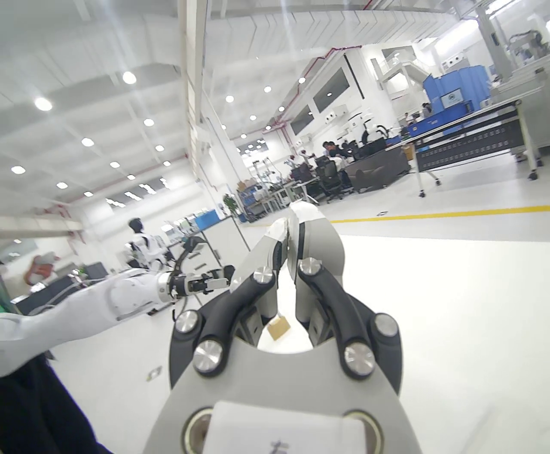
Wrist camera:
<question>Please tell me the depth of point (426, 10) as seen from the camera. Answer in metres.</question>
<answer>approximately 5.00 m</answer>
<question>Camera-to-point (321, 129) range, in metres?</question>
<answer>approximately 6.82 m</answer>
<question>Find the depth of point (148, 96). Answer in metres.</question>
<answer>approximately 3.82 m</answer>
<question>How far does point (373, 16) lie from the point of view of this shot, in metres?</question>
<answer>approximately 4.43 m</answer>
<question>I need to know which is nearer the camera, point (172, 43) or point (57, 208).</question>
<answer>point (172, 43)</answer>
